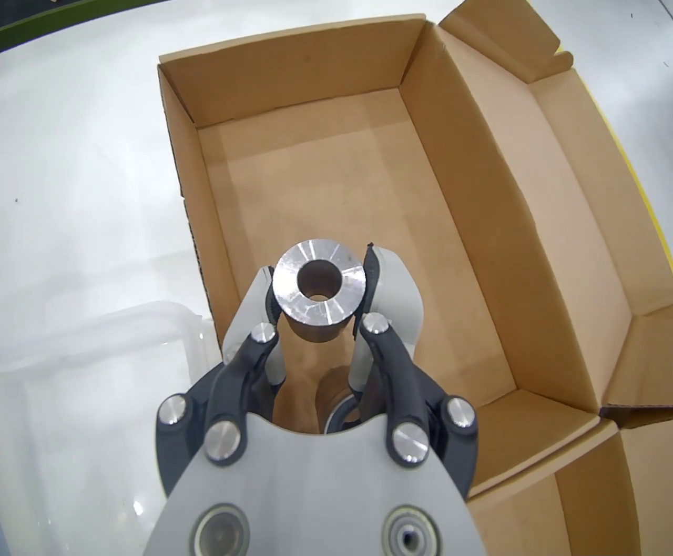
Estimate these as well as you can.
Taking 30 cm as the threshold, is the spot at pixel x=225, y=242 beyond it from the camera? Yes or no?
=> No
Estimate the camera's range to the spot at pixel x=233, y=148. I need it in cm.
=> 22.0 cm
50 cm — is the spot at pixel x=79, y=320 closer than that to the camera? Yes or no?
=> Yes
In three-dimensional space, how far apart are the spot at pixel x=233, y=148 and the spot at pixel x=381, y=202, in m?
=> 0.139 m
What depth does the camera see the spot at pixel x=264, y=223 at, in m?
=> 0.211 m
